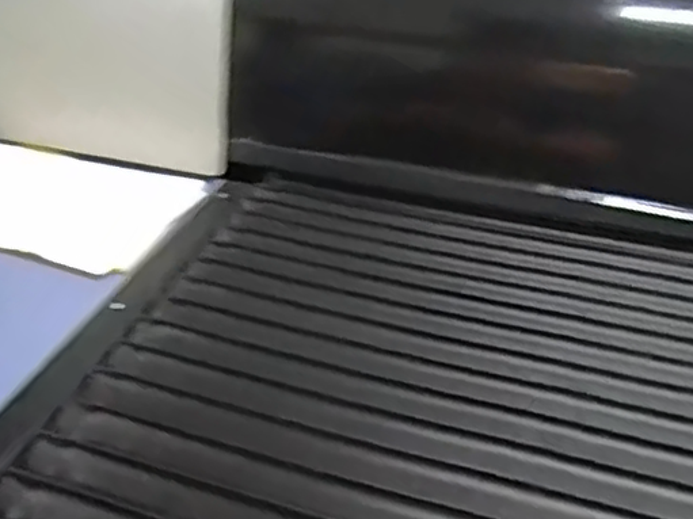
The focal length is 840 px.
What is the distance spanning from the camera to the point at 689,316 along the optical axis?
0.90 m

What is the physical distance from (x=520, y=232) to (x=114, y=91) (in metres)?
0.59

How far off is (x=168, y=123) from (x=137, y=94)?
0.07 m

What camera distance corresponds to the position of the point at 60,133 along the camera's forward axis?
1146 millimetres

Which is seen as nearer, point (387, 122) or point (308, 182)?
point (308, 182)

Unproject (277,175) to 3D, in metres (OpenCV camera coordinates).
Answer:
(-0.088, -0.107, 1.062)

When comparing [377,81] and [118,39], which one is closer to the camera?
[118,39]

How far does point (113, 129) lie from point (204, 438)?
0.67 metres

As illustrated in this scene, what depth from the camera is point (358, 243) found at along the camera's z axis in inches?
38.79

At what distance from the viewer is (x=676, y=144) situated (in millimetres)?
1739

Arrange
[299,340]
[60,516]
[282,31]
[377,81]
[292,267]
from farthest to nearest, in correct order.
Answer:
1. [377,81]
2. [282,31]
3. [292,267]
4. [299,340]
5. [60,516]

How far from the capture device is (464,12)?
62.26 inches

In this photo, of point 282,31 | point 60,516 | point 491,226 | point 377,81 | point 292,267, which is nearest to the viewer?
point 60,516

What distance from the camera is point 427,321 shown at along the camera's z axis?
0.84 meters

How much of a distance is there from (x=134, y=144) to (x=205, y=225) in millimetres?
348

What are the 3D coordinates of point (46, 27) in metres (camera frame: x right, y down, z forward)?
(-0.392, -0.305, 1.050)

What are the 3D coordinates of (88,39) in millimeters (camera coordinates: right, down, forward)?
(-348, -298, 1092)

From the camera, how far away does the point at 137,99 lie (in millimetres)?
1174

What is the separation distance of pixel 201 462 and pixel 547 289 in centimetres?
45.6

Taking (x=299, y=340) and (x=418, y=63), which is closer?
(x=299, y=340)

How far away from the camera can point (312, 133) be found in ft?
5.14

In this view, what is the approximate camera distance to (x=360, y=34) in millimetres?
1516

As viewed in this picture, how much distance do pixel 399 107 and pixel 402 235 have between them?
2.190 ft
